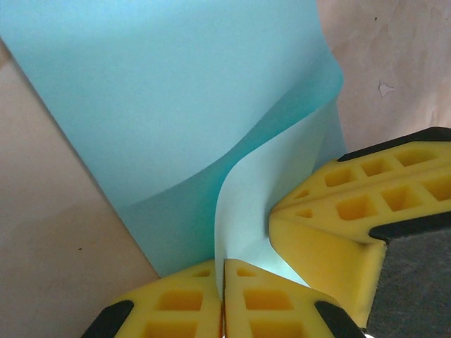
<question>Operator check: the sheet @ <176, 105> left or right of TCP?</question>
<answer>left</answer>
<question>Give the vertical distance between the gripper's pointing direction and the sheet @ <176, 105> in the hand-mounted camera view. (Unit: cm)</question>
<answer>up 5.5</answer>
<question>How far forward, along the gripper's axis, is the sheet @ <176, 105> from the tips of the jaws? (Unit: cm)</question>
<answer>0.7</answer>
